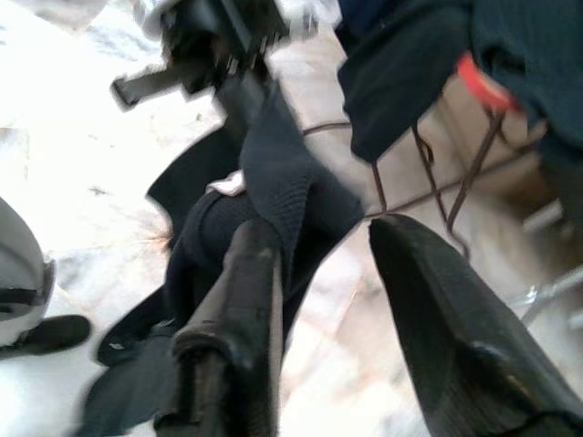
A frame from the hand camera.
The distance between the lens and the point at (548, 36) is 43.7 centimetres.
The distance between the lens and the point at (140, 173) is 101.3 centimetres.
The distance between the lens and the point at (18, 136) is 94.3 centimetres.
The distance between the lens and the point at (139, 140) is 107.0 centimetres.
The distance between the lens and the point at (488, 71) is 42.3 centimetres.
